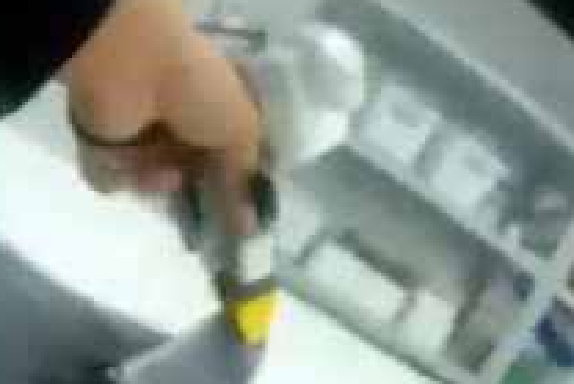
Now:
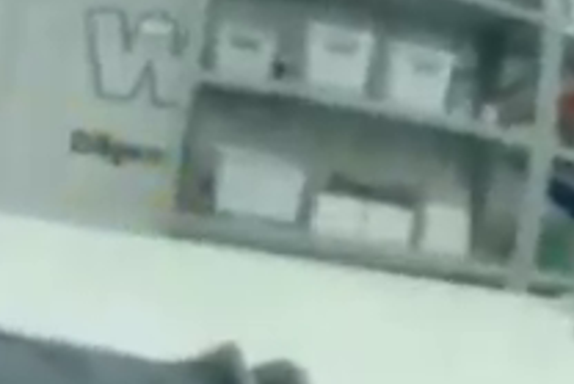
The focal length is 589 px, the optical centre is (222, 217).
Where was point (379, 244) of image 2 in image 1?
[363, 309]
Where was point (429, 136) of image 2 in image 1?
[449, 230]
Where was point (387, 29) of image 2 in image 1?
[454, 116]
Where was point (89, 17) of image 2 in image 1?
out of view
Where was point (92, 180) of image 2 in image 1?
hidden
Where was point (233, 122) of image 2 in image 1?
hidden
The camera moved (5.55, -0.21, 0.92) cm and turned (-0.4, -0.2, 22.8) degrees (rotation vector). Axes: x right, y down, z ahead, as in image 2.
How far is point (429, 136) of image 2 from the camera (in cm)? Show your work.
In image 1: (449, 230)
Lens distortion: too large to triangulate
Estimated depth ≈ 281.7 cm
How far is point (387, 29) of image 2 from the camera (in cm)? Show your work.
In image 1: (454, 116)
Lens distortion: too large to triangulate
Estimated depth ≈ 274.5 cm
